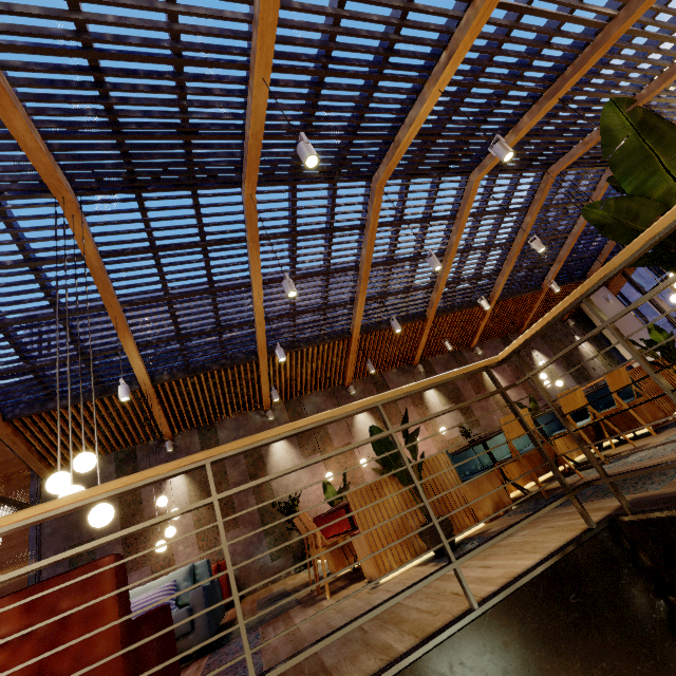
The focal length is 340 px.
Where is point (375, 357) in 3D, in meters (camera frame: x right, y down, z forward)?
(1.22, 0.64, 11.02)

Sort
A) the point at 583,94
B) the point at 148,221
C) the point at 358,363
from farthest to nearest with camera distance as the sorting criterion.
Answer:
the point at 358,363
the point at 583,94
the point at 148,221

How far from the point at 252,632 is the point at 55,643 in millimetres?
2883

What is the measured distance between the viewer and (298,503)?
8789 mm

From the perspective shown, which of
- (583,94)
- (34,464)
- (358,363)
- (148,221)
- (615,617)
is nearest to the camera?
(615,617)

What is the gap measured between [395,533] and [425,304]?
26.4ft

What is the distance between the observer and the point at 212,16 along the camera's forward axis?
3518 millimetres

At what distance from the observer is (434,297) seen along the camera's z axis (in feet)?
33.3

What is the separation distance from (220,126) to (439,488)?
18.1 ft

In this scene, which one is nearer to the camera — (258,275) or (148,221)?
(148,221)

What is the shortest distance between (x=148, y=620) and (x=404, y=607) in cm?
146

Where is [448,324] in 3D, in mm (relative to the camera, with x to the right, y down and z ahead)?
(3755, -449, 11500)

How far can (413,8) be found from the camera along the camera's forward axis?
4059 millimetres

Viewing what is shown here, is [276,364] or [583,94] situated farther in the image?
[276,364]

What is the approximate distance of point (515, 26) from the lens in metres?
4.70

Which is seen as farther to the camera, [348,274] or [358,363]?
[358,363]

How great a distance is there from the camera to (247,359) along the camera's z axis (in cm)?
858

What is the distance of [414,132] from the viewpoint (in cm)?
580

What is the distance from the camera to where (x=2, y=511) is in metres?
7.57

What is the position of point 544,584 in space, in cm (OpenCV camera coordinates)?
(102, 122, 168)

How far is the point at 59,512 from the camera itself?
1.45m

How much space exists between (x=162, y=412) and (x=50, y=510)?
7648 millimetres

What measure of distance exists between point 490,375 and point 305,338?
723 centimetres
